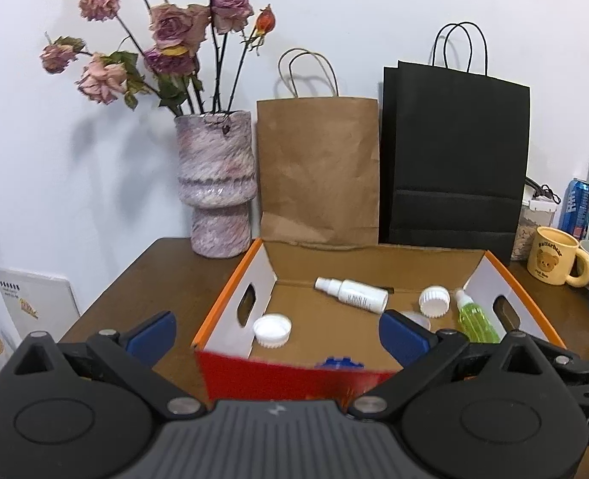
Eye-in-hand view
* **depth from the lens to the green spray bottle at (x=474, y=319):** 12.6 inches
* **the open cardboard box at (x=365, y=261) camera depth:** 16.7 inches
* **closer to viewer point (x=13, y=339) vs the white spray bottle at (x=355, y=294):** the white spray bottle at (x=355, y=294)
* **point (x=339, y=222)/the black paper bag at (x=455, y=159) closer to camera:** the black paper bag at (x=455, y=159)
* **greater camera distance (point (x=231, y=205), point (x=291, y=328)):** point (x=231, y=205)
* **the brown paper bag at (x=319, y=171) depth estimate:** 20.1 inches
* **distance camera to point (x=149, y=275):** 18.4 inches
